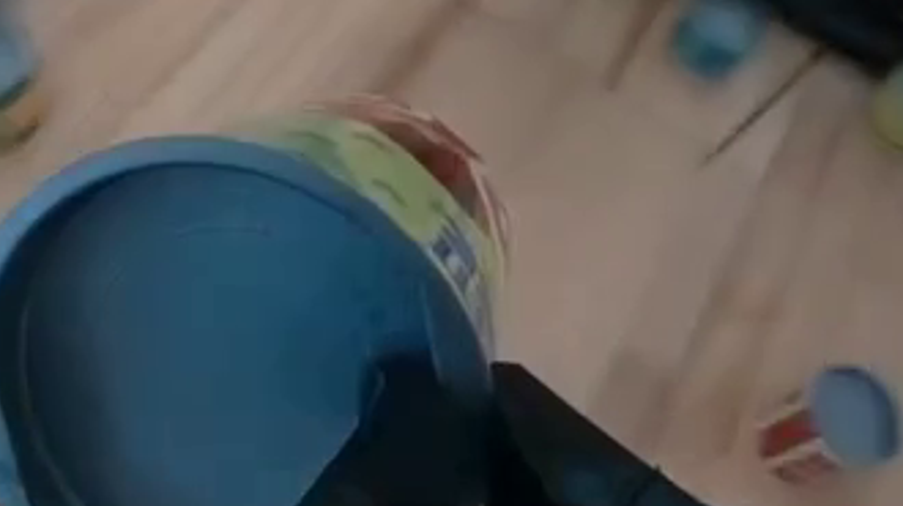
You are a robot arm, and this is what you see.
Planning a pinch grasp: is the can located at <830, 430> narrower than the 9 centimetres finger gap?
yep
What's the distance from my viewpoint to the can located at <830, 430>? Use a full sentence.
The distance between the lens and the can located at <830, 430> is 20.4 inches.
